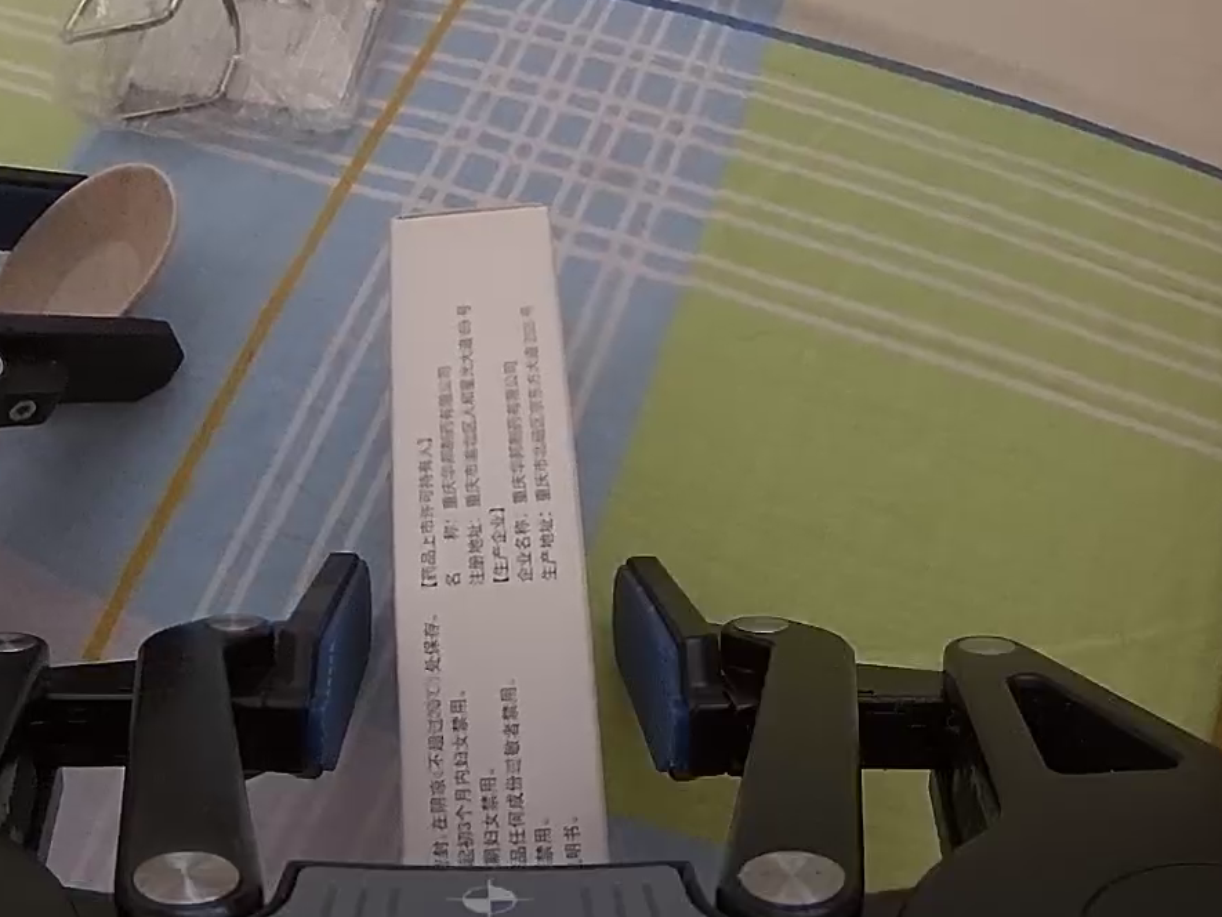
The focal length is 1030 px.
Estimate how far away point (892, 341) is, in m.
0.18
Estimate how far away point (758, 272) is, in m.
0.19
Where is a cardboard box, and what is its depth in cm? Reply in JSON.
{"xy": [501, 769], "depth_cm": 10.2}
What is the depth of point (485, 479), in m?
0.12
